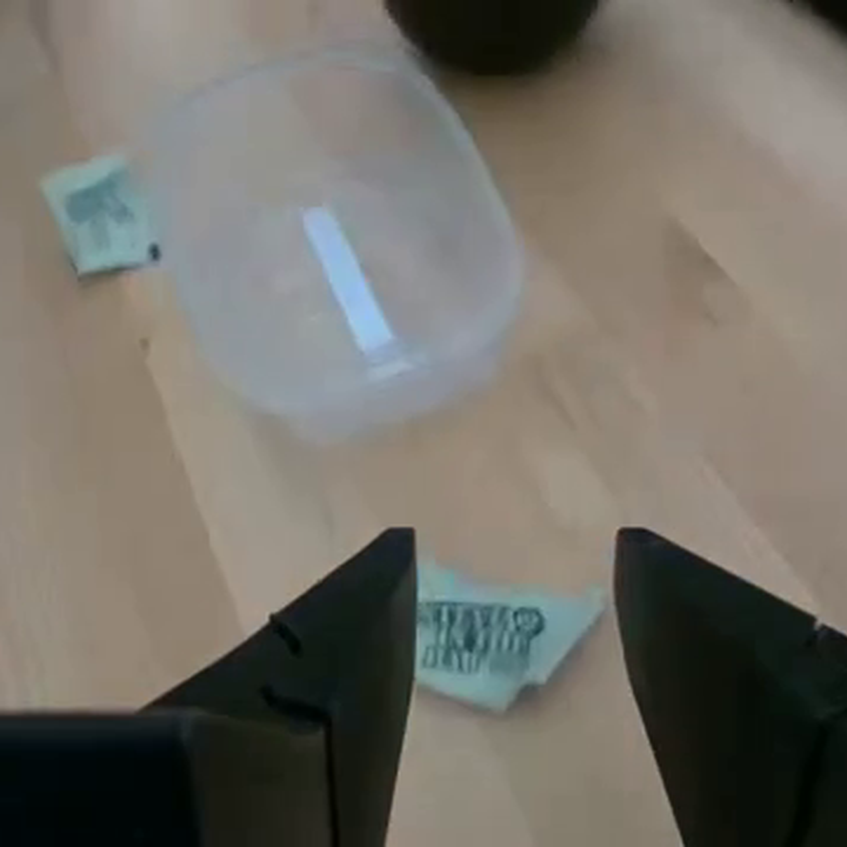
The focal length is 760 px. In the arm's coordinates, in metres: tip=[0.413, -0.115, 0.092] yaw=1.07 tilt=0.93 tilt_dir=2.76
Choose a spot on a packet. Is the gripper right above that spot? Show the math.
Packet: pixel (492, 636)
Spot straight below the gripper: (540, 698)
Gap right in the picture ~ -0.011 m
Gap up in the picture ~ 0.016 m
Picture right, in the arm's axes = (cos(yaw), sin(yaw)) = (cos(1.07), sin(1.07)) = (0.480, 0.877)
Picture up, in the arm's axes = (-sin(yaw), cos(yaw)) = (-0.877, 0.480)
Move = gap right * picture right + gap up * picture up = -0.011 * (0.480, 0.877) + 0.016 * (-0.877, 0.480) = (-0.019, -0.002) m
New position = tip + move = (0.413, -0.115) + (-0.019, -0.002) = (0.394, -0.117) m
Distance to move = sqrt((-0.019)**2 + (-0.002)**2) = 0.019 m
Lined up (within 0.02 m)? 0.019 < 0.02, so yes
